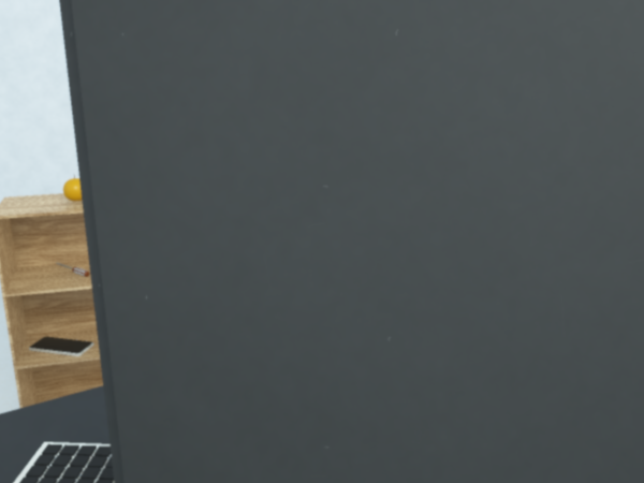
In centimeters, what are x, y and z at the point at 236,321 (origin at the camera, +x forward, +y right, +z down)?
(25.3, -3.1, 2.9)

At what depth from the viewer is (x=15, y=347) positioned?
5.724ft

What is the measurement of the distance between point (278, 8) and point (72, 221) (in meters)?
1.773

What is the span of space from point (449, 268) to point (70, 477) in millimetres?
605

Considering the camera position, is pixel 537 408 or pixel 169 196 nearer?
pixel 537 408

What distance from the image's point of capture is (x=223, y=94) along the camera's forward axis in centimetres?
22.9

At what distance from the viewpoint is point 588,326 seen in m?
0.204

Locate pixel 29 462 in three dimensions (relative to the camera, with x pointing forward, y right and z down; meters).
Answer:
(0.723, -0.307, 0.231)

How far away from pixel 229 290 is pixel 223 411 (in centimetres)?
5.1

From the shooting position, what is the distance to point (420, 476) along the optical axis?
242 millimetres

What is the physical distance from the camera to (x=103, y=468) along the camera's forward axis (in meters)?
0.706

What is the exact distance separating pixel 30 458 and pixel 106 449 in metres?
0.089

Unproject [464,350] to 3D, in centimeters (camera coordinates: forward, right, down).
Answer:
(22.2, 4.5, 3.5)

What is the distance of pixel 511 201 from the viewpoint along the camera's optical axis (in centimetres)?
20.3

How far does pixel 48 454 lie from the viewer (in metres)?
0.732

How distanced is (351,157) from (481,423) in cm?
9.6

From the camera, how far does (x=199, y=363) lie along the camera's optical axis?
266 millimetres

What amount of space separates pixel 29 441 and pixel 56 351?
108.1 centimetres

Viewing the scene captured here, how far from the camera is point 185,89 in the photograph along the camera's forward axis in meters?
0.234
